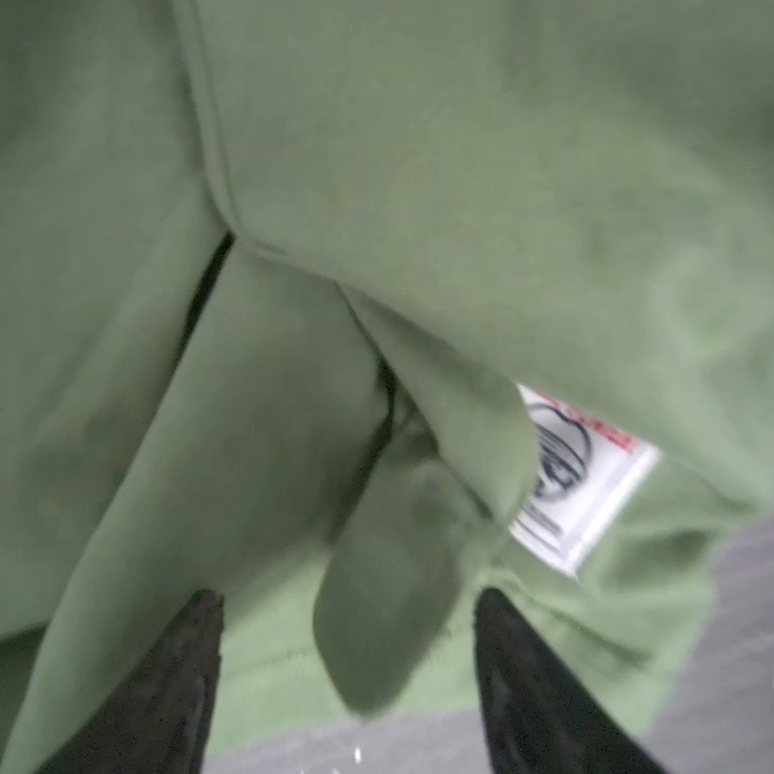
Placing a thin print of this photo face up on a lightbox and looking down, which side would the white sewn label seen at (x=596, y=463) appear on: left or right?
[A] right
[B] left
[A] right
Scanning this image right to left, as in Arabic, would you reach the white sewn label seen at (x=596, y=463) after or before the centre?
[A] after
[B] before
[B] before
Pushed sideways the short way to the frame's border, which border does the green fabric seen at (x=557, y=197) hit, right or left?
[A] right
[B] left
[A] right
If this photo were mirrored side-to-side, on which side of centre would the green fabric seen at (x=557, y=197) be: left or right?
[A] left
[B] right
[A] left
